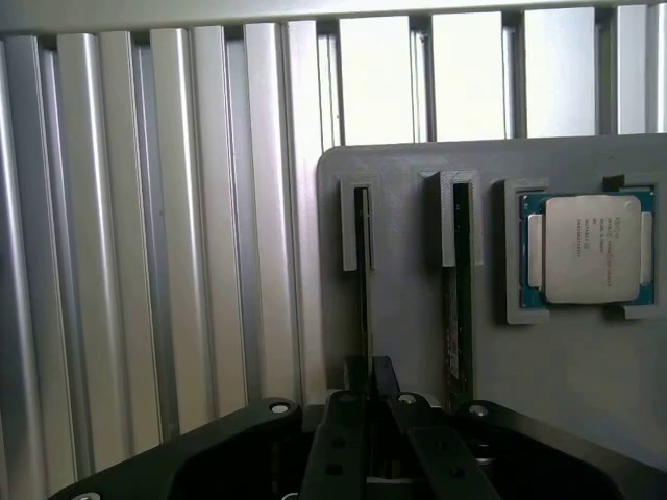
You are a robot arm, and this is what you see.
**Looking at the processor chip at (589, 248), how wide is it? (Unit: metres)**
around 0.038 m

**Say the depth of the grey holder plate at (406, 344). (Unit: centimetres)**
around 17.2 cm

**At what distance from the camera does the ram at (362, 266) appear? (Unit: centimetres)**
around 15.7 cm

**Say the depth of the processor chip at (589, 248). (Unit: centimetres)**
around 15.5 cm

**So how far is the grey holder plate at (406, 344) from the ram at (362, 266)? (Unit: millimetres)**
around 42 mm

